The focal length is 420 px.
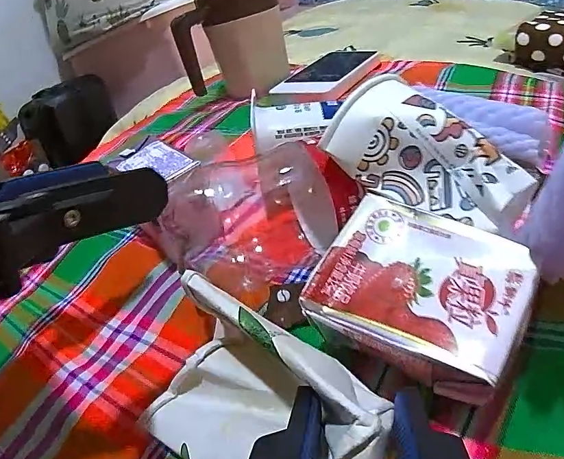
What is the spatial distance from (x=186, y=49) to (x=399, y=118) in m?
0.32

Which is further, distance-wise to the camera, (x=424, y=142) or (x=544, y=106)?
(x=544, y=106)

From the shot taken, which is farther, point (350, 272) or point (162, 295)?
point (162, 295)

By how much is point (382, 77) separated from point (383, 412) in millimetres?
137

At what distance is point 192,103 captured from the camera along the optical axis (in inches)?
19.04

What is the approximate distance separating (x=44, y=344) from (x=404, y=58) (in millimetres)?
731

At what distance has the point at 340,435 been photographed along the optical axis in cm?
10.2

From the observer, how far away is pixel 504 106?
0.780 ft

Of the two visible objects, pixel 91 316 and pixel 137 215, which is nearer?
pixel 137 215

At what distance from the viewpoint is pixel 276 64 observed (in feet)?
1.45

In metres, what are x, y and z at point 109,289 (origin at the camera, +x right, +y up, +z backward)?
(-0.106, -0.033, -0.242)

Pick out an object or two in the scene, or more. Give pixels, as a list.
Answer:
- crumpled white wrapper [288, 387]

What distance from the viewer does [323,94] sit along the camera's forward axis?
38.4 centimetres

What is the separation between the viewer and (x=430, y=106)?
160 millimetres

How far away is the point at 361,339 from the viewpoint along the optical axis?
0.426 feet

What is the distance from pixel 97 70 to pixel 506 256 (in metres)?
1.29

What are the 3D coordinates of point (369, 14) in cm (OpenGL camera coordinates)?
(22.6, 64.0, -111.0)

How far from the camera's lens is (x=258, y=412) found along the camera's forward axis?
131 millimetres
